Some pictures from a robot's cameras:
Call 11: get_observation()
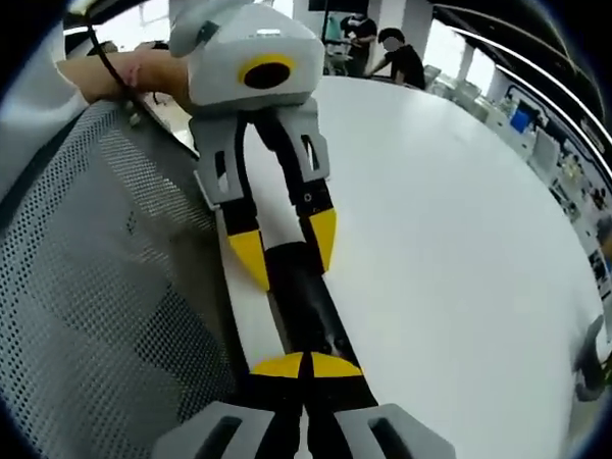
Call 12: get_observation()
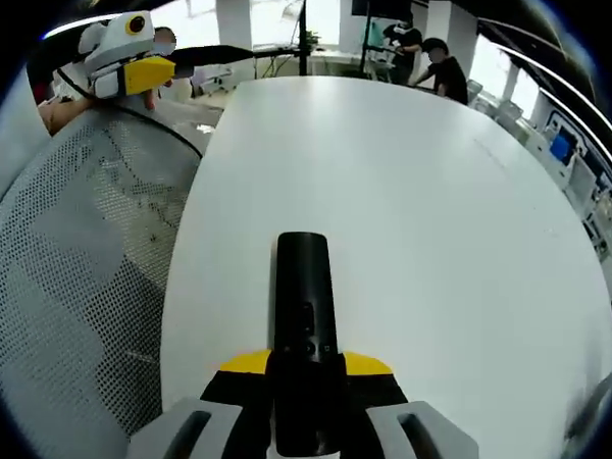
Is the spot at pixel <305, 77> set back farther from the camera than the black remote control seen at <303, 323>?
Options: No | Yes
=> Yes
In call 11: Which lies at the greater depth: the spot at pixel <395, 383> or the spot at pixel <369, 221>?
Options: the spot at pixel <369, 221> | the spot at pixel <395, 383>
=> the spot at pixel <369, 221>
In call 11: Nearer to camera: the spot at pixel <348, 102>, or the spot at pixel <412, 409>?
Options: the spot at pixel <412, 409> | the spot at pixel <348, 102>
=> the spot at pixel <412, 409>
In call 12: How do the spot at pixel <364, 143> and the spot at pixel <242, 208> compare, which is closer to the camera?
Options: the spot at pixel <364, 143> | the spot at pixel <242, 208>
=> the spot at pixel <242, 208>
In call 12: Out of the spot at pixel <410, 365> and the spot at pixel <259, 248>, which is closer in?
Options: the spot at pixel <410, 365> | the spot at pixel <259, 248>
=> the spot at pixel <410, 365>
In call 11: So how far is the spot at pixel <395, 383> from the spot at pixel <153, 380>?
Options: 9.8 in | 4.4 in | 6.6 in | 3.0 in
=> 6.6 in
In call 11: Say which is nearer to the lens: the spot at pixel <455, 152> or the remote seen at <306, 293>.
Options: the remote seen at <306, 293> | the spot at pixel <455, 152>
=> the remote seen at <306, 293>
